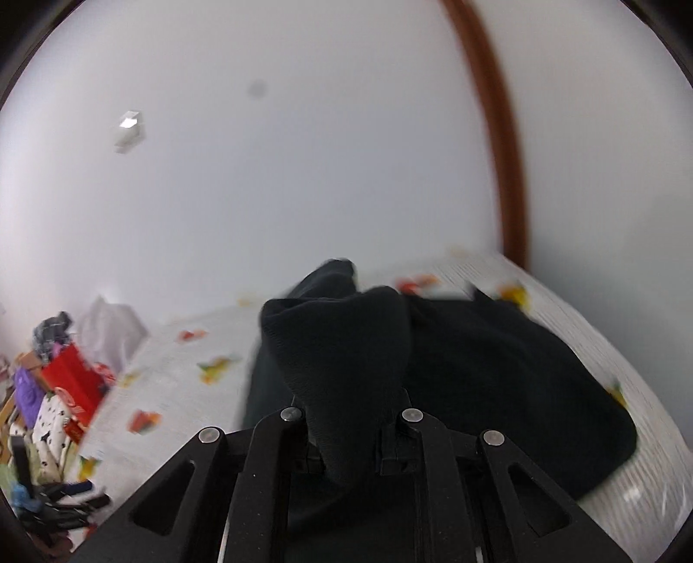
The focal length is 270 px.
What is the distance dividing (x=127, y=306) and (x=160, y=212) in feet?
1.02

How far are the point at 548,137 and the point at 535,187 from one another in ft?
0.39

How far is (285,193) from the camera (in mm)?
478

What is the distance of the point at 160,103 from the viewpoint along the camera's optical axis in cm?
34.5

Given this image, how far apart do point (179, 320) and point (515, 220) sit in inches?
32.91

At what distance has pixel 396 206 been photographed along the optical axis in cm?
50.8

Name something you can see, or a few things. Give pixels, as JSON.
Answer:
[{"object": "cloth", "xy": [346, 354]}]

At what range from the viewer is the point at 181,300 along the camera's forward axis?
563 millimetres

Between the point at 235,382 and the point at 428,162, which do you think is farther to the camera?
the point at 428,162

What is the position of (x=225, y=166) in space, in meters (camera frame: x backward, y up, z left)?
(-0.439, 0.251, 0.248)

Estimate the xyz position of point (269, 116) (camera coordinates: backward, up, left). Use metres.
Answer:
(-0.405, 0.335, 0.156)

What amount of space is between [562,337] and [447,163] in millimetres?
380

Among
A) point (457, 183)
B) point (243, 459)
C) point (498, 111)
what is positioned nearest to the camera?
point (243, 459)

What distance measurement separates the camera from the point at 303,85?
1.256 ft

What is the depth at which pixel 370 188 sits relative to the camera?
1.595ft

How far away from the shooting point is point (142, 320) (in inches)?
22.78

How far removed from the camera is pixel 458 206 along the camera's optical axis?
0.51 m

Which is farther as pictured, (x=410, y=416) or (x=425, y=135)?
(x=425, y=135)
